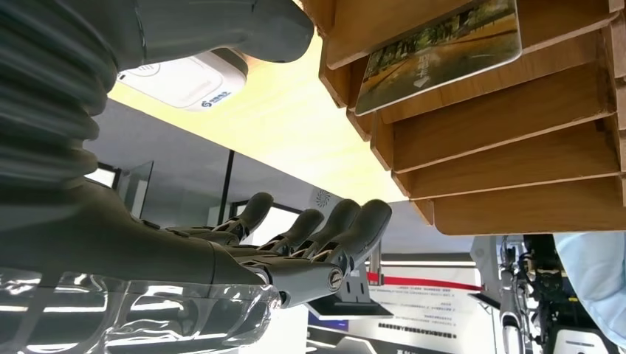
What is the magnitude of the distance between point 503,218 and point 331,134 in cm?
23.5

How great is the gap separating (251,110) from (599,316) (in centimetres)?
81.3

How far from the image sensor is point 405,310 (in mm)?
5437

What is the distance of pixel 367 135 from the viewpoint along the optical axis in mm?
177

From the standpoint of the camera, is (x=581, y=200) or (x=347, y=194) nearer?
(x=581, y=200)

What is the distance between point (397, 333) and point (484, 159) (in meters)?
5.970

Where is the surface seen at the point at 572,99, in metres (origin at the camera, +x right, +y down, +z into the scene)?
(0.109, -0.034, 0.132)

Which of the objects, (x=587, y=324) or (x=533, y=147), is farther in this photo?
(x=587, y=324)

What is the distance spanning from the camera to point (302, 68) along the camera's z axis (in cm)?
27.6

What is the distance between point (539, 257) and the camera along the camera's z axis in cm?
176.9

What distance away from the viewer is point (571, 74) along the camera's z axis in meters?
0.136

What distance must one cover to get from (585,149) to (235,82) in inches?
9.28

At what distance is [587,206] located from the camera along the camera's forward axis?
0.168 metres

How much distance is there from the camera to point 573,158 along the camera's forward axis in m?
0.154

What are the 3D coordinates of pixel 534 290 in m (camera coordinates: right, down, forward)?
(1.208, 0.597, 1.713)

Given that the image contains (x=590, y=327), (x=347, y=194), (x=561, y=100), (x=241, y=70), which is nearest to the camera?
(x=561, y=100)

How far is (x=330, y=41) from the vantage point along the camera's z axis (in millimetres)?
152

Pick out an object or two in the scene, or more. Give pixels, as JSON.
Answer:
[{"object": "printed room key card", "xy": [437, 53]}]
